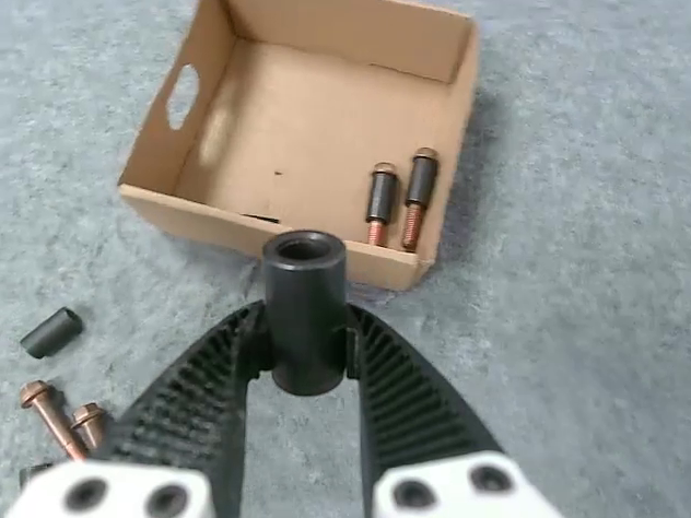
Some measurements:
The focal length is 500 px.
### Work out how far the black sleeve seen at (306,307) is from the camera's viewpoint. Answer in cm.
12.1

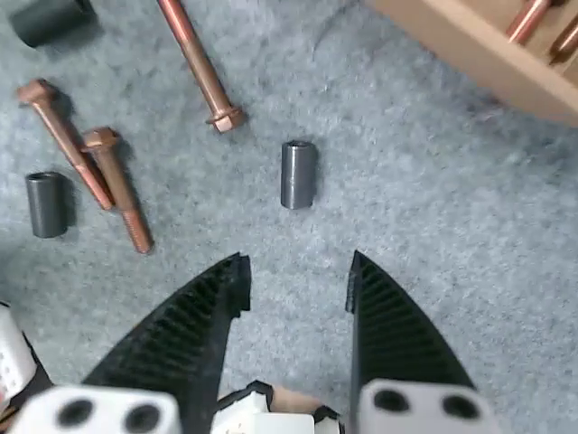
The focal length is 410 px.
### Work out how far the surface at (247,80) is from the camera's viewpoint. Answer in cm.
21.0

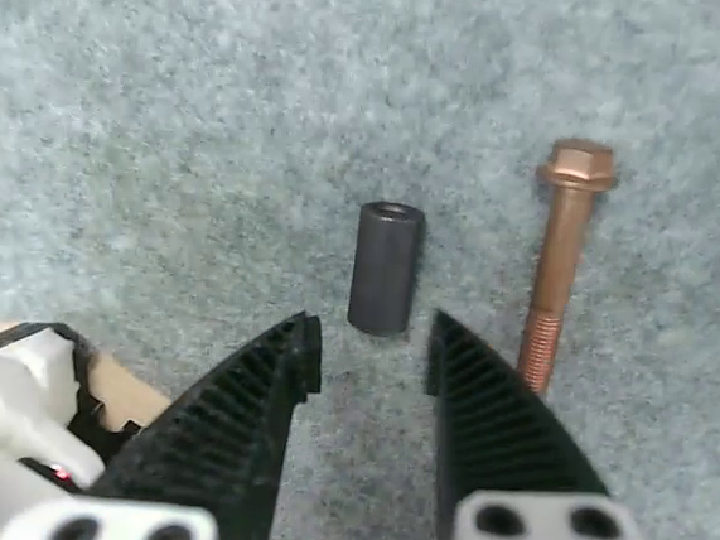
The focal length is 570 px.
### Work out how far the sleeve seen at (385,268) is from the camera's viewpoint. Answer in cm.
15.5

